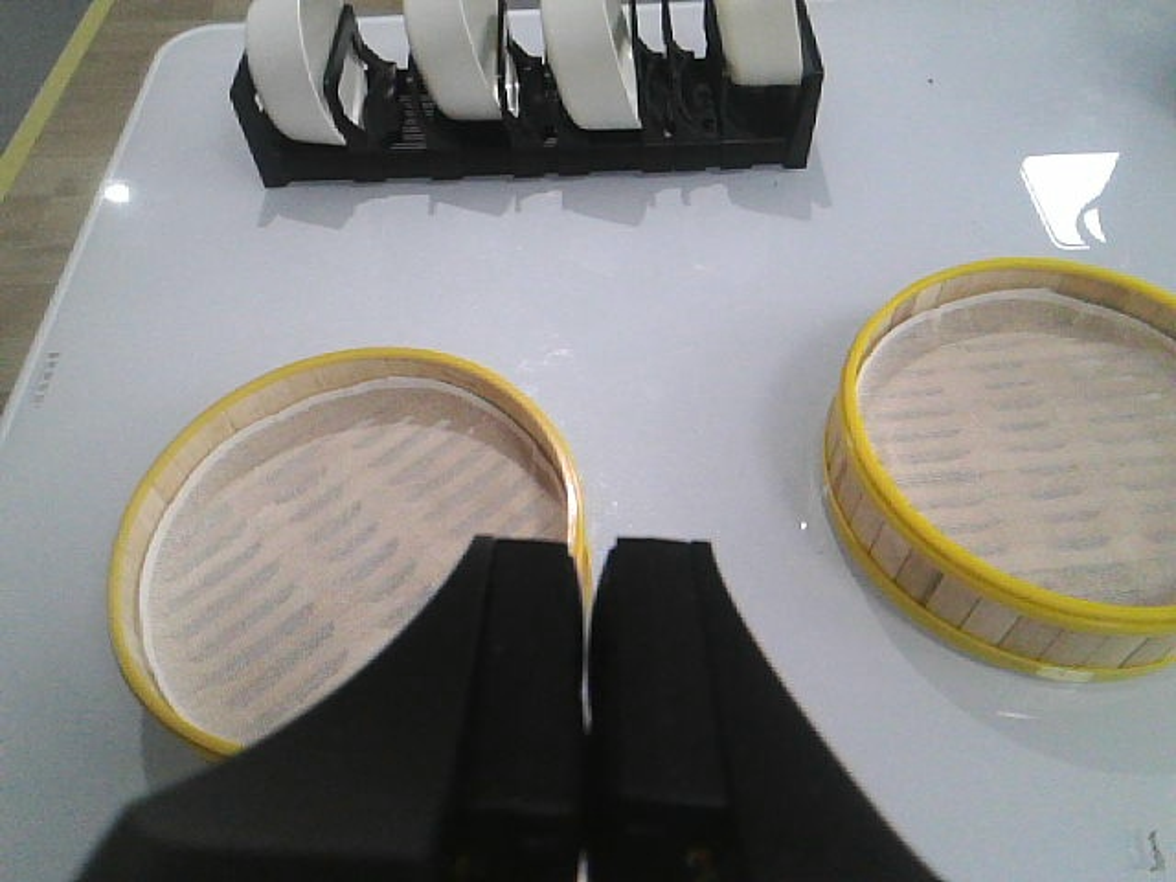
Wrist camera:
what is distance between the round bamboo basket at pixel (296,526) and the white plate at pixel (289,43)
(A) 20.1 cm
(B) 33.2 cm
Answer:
(B)
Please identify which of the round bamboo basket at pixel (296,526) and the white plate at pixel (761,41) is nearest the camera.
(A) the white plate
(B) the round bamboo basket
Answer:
(B)
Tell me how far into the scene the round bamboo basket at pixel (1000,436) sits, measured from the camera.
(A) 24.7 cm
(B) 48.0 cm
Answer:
(B)
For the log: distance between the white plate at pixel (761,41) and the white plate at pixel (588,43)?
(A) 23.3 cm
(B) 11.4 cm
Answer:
(B)
